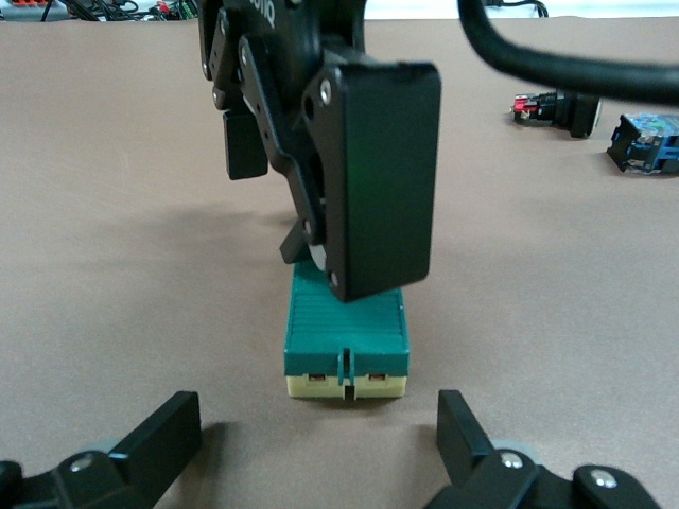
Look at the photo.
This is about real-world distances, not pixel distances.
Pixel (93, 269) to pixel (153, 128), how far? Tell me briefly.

Close to 0.175 meters.

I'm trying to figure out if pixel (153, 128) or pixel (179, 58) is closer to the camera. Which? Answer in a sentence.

Pixel (153, 128) is closer to the camera.

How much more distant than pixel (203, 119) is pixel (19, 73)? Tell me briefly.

By about 0.090 meters.

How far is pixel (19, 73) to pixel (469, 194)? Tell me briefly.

Just about 0.496 meters.

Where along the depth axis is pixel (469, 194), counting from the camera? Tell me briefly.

Somewhere near 0.266 meters.

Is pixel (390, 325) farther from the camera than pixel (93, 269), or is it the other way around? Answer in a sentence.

It's pixel (93, 269).

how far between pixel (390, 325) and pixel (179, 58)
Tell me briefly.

About 0.480 meters apart.

